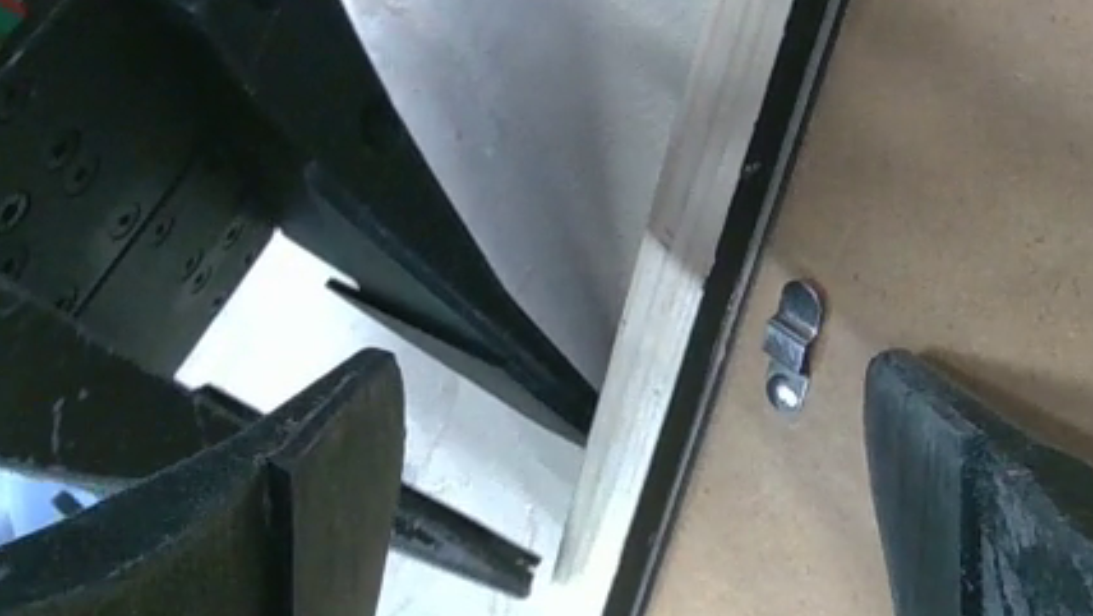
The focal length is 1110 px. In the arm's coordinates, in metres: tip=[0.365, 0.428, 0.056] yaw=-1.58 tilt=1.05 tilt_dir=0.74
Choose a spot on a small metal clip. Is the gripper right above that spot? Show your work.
Small metal clip: at (795, 328)
Going straight down, the gripper lands at: (800, 327)
Gap right in the picture ≈ -0.001 m
Gap up in the picture ≈ 0.000 m
Picture right, in the arm's axes = (cos(yaw), sin(yaw)) = (cos(-1.58), sin(-1.58)) = (-0.009, -1.000)
Picture up, in the arm's axes = (-sin(yaw), cos(yaw)) = (1.000, -0.009)
Move = gap right × picture right + gap up × picture up = -0.001 × (-0.009, -1.000) + 0.000 × (1.000, -0.009) = (0.000, 0.001) m
New position = tip + move = (0.365, 0.428) + (0.000, 0.001) = (0.365, 0.429) m
Length of the move = √(0.000² + 0.001²) = 0.001 m
Lined up (within 0.02 m)? 0.001 < 0.02, so yes
